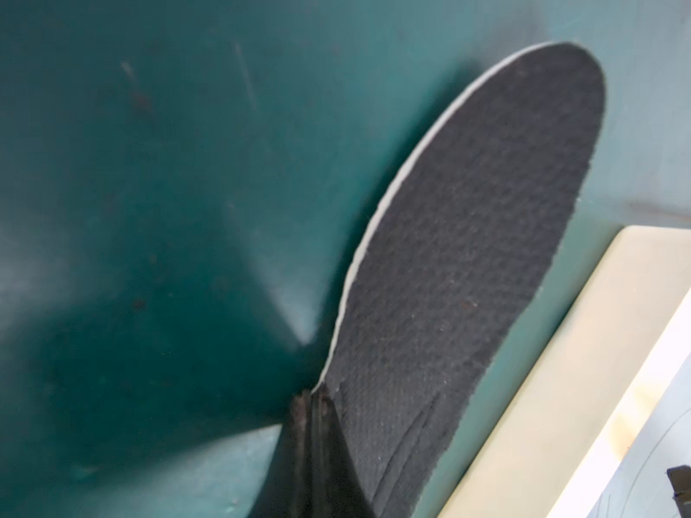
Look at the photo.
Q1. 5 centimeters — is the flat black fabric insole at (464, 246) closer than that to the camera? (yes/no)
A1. no

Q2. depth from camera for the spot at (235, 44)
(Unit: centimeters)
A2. about 5.2 centimeters

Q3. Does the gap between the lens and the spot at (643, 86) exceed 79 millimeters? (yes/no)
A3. yes

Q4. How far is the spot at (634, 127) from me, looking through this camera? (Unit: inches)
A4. about 6.6 inches

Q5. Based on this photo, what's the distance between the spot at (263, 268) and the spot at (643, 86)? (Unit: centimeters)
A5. about 20.4 centimeters

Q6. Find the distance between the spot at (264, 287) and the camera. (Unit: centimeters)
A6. about 7.3 centimeters

